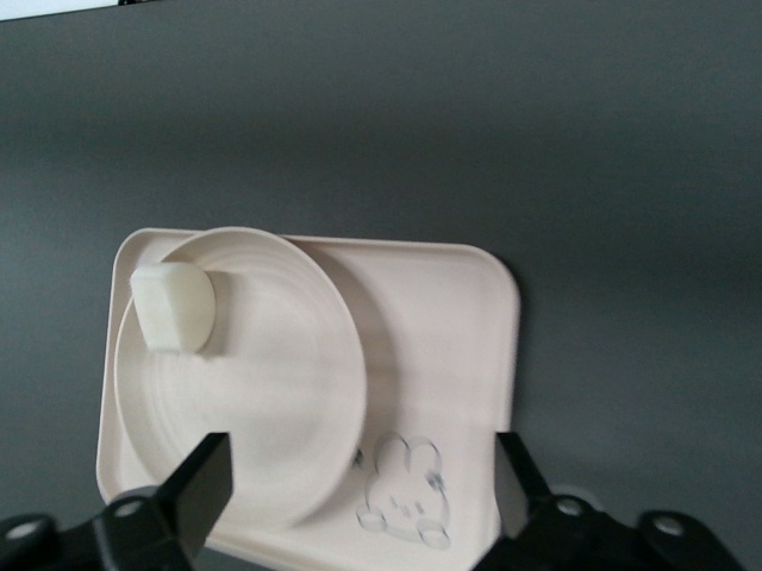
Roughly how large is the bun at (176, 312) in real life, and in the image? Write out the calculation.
Physical size ~ 6.0 cm
Edge pixels: (168, 263), (183, 353)
Apparent size = sqrt((183 - 168)**2 + (353 - 263)**2) = 91 px
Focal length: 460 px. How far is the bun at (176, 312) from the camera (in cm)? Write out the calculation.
Distance = focal length * physical size / apparent size = 460 * 6.0 / 91 = 30.3 cm
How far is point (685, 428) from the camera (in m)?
0.243
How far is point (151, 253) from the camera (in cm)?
36.0
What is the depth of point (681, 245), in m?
0.246
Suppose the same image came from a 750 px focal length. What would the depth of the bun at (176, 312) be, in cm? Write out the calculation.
Distance = focal length * physical size / apparent size = 750 * 6.0 / 91 = 49.5 cm
